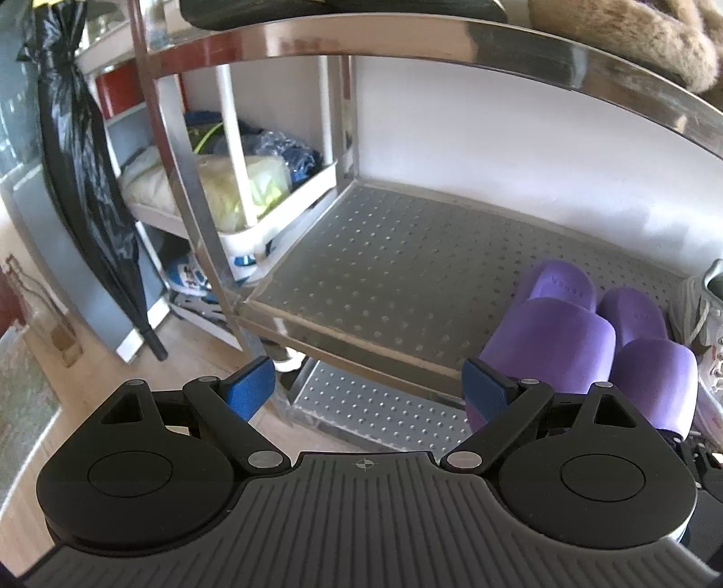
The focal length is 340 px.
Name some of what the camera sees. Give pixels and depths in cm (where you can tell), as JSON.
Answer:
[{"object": "furry slipper", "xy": [632, 41]}, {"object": "perforated metal shelf", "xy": [406, 271], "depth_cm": 40.0}, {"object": "black umbrella", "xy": [86, 158]}]

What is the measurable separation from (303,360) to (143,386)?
557mm

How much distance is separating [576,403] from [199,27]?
0.271 metres

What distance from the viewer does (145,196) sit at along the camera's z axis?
0.425m

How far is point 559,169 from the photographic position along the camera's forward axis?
1.352 feet

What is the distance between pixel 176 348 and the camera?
0.690 metres

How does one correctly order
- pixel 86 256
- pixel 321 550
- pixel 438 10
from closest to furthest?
1. pixel 321 550
2. pixel 438 10
3. pixel 86 256

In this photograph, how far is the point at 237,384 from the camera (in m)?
0.101

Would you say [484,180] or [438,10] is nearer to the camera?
[438,10]

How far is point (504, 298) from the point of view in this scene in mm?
371

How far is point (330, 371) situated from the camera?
0.607 meters

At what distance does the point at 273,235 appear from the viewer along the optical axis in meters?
0.422

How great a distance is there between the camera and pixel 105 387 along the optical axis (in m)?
0.592

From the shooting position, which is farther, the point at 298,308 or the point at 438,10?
the point at 298,308

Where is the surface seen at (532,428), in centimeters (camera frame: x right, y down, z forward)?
(4.3, 3.7, 7.5)

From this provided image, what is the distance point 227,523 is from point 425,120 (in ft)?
1.656

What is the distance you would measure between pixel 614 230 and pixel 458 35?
479mm

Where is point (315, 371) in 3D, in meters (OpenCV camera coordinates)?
(-0.097, 0.159, 0.605)
